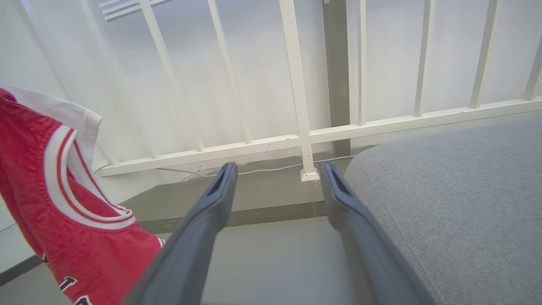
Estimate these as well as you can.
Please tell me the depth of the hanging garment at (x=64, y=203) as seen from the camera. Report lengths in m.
About 0.203 metres.
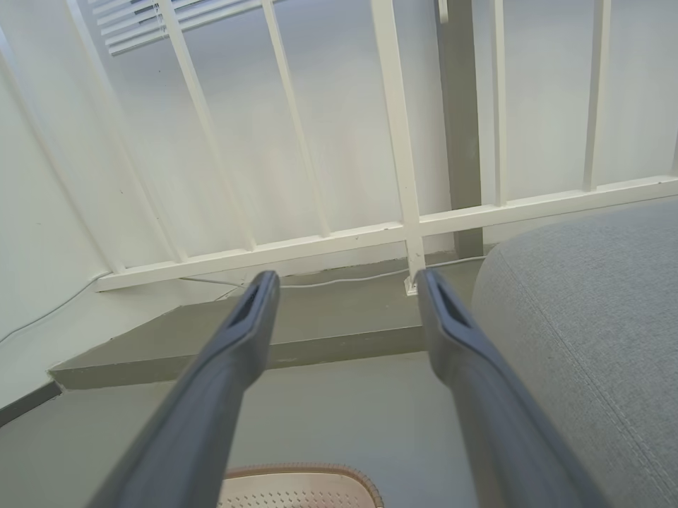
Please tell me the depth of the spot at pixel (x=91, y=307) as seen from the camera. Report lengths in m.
About 0.931 metres.
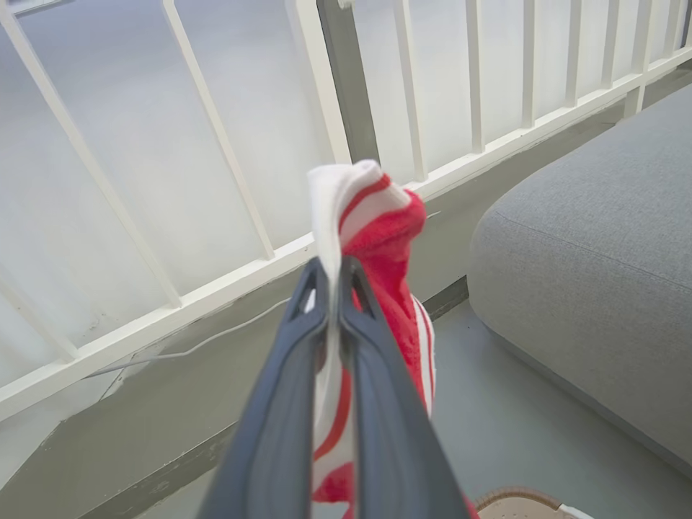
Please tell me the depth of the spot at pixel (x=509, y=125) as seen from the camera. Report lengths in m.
About 1.021 metres.
